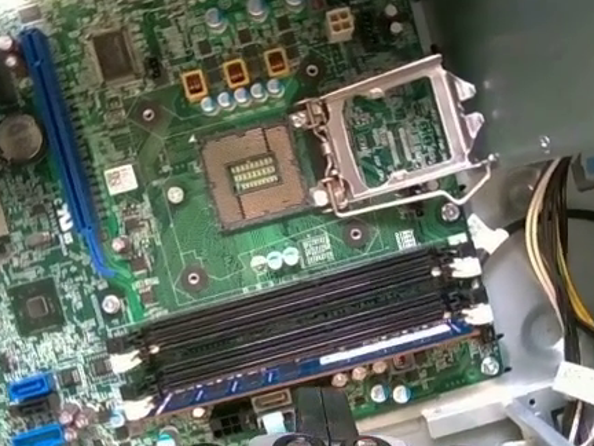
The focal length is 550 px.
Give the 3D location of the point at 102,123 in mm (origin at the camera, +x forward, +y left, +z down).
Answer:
(238, 86, -44)

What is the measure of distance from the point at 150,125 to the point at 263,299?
3.58 inches

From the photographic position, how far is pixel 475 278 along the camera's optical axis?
0.768ft

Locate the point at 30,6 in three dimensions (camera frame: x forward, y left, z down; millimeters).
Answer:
(236, 117, -95)

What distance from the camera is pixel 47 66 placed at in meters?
0.229

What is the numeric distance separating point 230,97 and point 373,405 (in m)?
0.150

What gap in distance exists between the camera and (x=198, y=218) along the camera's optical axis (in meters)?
0.241

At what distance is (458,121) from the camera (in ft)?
0.716

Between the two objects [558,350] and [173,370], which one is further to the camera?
[558,350]

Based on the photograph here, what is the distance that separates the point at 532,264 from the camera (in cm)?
25.5

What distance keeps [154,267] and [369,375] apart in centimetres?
10.7

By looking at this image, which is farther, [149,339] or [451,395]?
[451,395]

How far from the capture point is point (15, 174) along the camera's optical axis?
23.8cm

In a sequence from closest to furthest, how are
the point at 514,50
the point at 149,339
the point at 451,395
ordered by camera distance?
the point at 514,50
the point at 149,339
the point at 451,395

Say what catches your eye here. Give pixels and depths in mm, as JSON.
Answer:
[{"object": "ram", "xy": [310, 368], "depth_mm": 216}]

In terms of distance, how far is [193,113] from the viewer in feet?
0.785

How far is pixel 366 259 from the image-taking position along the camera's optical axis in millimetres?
243

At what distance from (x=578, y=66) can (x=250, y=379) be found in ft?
0.524
